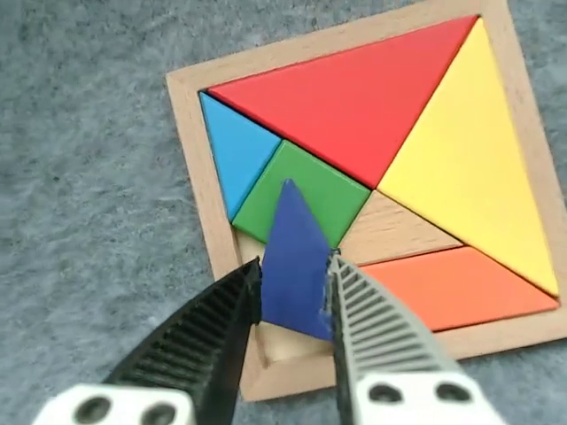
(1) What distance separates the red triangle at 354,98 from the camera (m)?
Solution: Roughly 0.137 m.
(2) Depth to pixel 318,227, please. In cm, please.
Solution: Depth: 12.9 cm.
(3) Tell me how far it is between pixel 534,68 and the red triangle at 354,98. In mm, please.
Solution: 66 mm or so.
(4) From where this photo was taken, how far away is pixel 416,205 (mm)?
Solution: Maybe 135 mm.
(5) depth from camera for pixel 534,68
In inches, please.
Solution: Its depth is about 5.6 in.
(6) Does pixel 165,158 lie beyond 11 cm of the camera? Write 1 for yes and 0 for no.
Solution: 1
